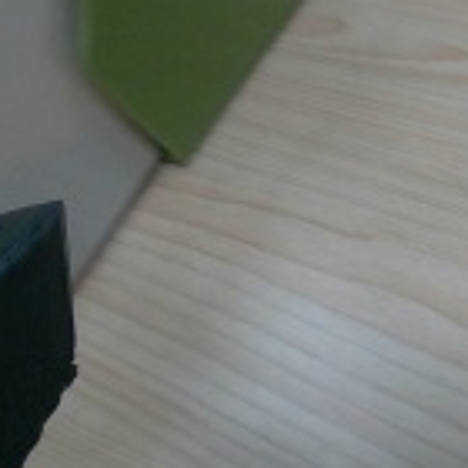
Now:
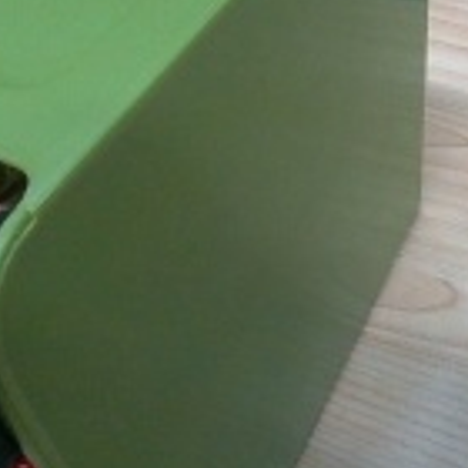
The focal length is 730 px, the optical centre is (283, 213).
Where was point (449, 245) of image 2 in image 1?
out of view
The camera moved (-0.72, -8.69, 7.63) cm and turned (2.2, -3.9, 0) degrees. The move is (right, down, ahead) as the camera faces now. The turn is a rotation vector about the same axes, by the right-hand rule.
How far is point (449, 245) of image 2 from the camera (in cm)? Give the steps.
Same point in image 1: out of view, so can't triangulate
Depth by eye ≈ 22.5 cm
